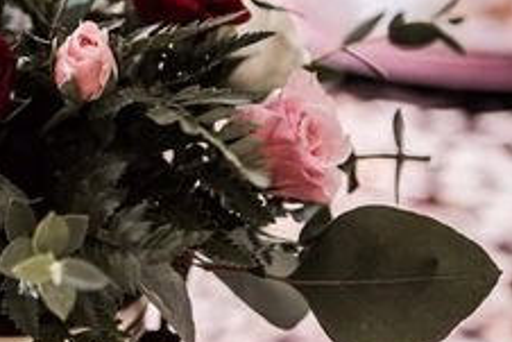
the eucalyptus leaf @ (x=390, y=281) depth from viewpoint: 936 millimeters
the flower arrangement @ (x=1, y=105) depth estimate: 881 millimeters
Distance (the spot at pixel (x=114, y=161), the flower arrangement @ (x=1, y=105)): 47 millimeters
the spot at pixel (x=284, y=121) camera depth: 908 millimeters
